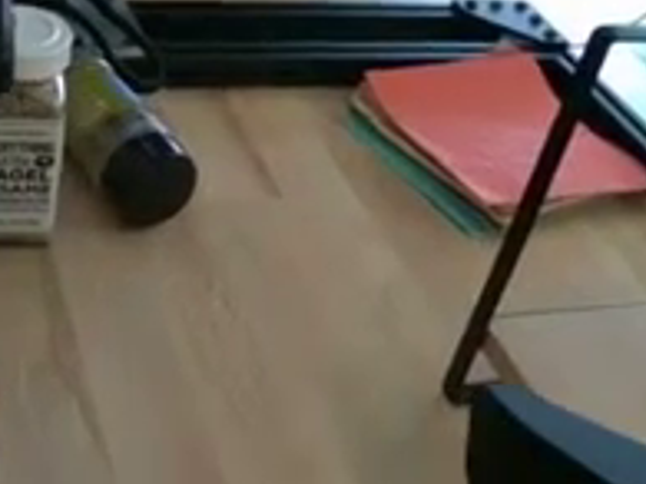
> So how far away from us is the spot at x=150, y=147 in this picture? Measure in inches. Digits only.
20.6
> How long would a straight line from the spot at x=488, y=187 to the spot at x=200, y=154 be? Measure in inches. Digits only.
6.2
> Find the real distance, not the image one, between the spot at x=167, y=114 and the spot at x=170, y=197. Measure in inches. Digits only.
4.2
> distance from camera to the spot at x=611, y=121? Measure in inches. Digits only.
27.4
> Assess if the spot at x=170, y=197 is at a larger distance from the camera than the spot at x=167, y=114.
Nope
> What's the depth of the spot at x=488, y=187 in this frame? Measure in inches. Digits only.
23.8
> Q: distance between the spot at x=611, y=121 and the spot at x=150, y=147? Measure in inches. Digits only.
12.2
> Which is closer: the spot at x=200, y=154, the spot at x=342, y=339?
spot at x=342, y=339
